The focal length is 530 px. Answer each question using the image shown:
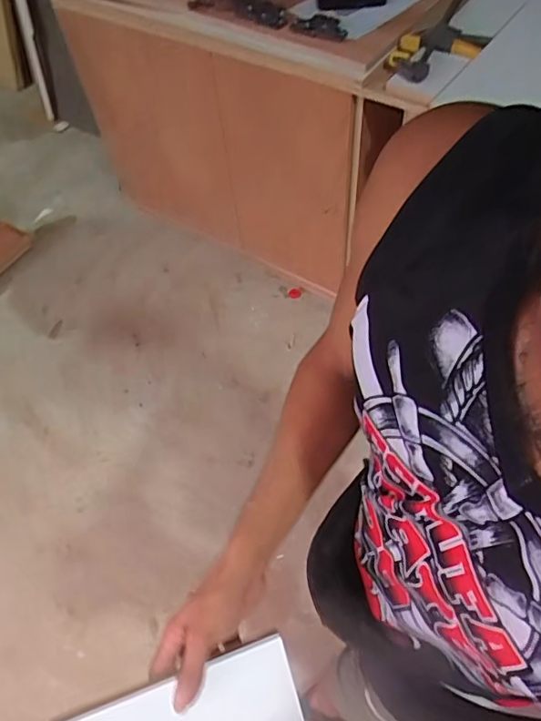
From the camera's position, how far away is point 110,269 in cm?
195.3

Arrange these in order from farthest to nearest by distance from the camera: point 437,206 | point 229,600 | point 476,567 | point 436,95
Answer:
1. point 436,95
2. point 229,600
3. point 476,567
4. point 437,206

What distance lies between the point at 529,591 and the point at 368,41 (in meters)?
1.255

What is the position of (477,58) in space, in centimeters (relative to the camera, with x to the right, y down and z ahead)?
(42.4, -61.8, 108.6)

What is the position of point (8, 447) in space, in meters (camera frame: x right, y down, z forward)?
(-0.817, 0.271, 1.657)

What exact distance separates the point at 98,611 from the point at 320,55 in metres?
1.449

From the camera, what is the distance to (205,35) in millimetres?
1299

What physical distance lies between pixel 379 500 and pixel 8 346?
1.757 metres

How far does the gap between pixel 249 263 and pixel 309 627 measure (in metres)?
1.234

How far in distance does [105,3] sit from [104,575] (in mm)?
1541

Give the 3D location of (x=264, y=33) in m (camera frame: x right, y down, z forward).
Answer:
(-0.014, -0.783, 1.269)

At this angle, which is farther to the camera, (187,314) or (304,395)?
(187,314)

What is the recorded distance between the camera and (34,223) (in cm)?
214.2

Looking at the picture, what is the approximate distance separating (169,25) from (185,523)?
131.5cm

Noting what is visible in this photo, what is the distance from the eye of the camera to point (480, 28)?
3.854 ft

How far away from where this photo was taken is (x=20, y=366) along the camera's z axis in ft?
5.987

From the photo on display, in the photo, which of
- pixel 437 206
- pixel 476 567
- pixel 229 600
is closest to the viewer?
pixel 437 206

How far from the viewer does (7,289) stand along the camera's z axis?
201.3 cm

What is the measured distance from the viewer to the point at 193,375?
1671 mm

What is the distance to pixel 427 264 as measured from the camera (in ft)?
0.929

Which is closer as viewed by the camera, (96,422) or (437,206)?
(437,206)

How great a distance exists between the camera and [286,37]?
4.062ft

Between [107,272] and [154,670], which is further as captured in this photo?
[107,272]
